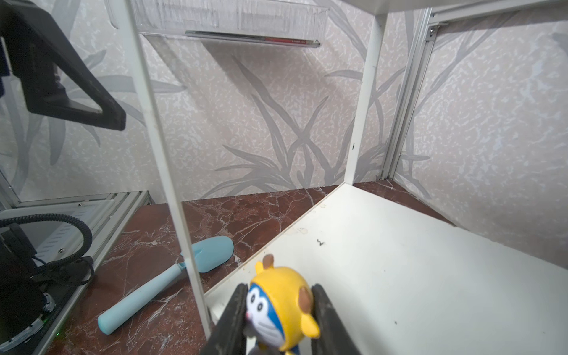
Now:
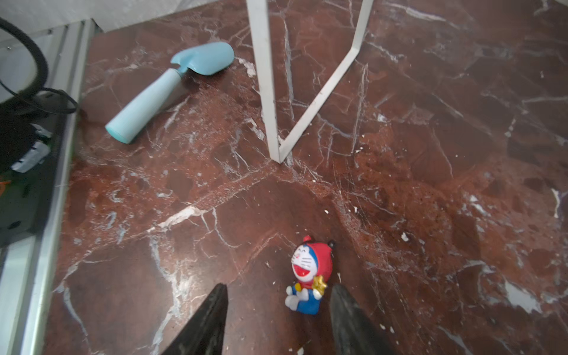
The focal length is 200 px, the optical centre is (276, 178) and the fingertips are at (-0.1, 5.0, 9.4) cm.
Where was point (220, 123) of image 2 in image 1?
[195, 331]
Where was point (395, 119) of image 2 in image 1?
out of view
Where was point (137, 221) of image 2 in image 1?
out of view
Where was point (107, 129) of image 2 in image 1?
[98, 318]
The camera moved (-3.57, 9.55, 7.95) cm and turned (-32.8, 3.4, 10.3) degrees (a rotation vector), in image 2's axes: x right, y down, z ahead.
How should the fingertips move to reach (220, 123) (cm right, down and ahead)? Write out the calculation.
Same point in image 1: (195, 331)
Lens distortion: small, but non-square pixels can throw off triangulation
Estimated depth ≈ 23.9 cm
Right of the camera ≈ -6.7 cm
Down from the camera ≈ -6.1 cm
Offset = (right, down, depth) - fingertips = (-6.7, -6.1, 23.9) - (-0.1, 5.0, 9.4) = (-6.6, -11.1, 14.5) cm
Is that point where the fingertips would close? no
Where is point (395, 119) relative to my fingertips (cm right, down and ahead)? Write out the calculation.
Same point in image 1: out of view, so can't triangulate
Estimated depth ≈ 22.2 cm
Right of the camera ≈ 13.3 cm
Down from the camera ≈ -6.2 cm
Offset = (right, down, depth) - fingertips = (13.3, -6.2, 22.2) - (-0.1, 5.0, 9.4) = (13.4, -11.2, 12.8) cm
Is that point where the fingertips would close? no
